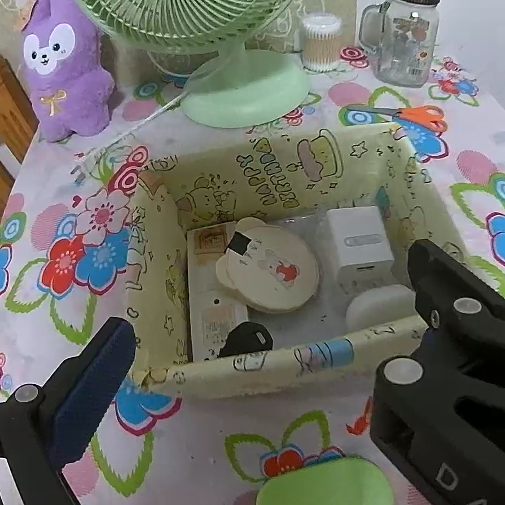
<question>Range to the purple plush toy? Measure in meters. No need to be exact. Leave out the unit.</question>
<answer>0.37</answer>
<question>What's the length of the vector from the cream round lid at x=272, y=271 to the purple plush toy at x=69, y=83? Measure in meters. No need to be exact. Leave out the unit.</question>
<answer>0.36</answer>
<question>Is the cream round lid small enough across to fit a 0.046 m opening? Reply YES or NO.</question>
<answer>NO.</answer>
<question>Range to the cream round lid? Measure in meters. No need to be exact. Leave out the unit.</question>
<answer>0.26</answer>
